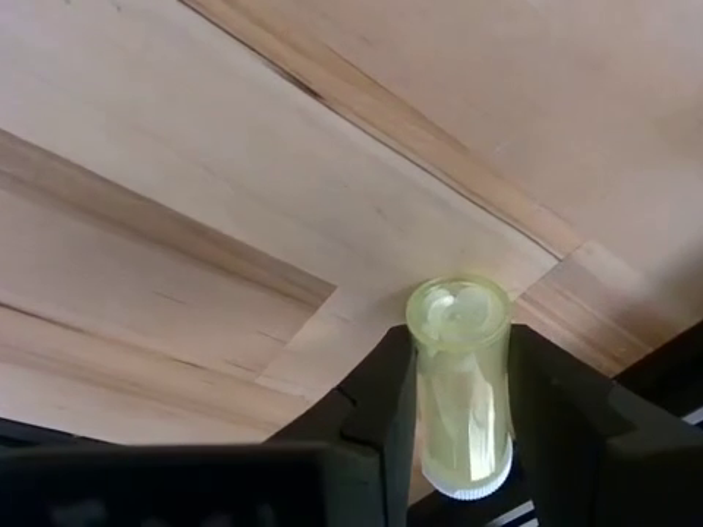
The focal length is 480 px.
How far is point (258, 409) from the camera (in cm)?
13.8
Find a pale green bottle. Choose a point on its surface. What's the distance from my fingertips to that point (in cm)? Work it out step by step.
Where the fingertips would meet: at (466, 345), depth ~ 10.9 cm
Pale green bottle: at (457, 382), depth ~ 10.2 cm
Ahead = object depth - fingertip depth = 10.2 - 10.9 = -0.7 cm
Right of the fingertips ~ -0.2 cm
Down from the fingertips ~ 0.7 cm
Total distance = sqrt(ahead**2 + right**2 + down**2) = sqrt((-0.7)**2 + (-0.2)**2 + 0.7**2) = 1.0 cm
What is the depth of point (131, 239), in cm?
9.4
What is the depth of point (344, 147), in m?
0.084
